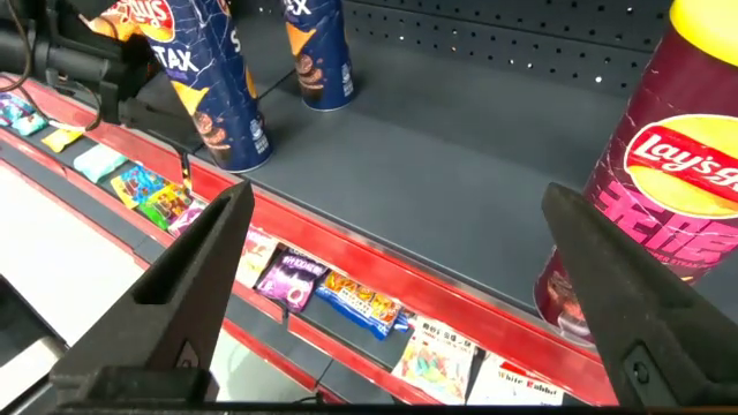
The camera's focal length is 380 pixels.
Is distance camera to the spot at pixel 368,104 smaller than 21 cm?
No
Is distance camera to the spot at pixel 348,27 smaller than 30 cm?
No
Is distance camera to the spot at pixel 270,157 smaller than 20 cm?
No
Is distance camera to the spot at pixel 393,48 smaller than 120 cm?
Yes
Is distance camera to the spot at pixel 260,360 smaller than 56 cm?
No
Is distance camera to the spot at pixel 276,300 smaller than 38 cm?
No
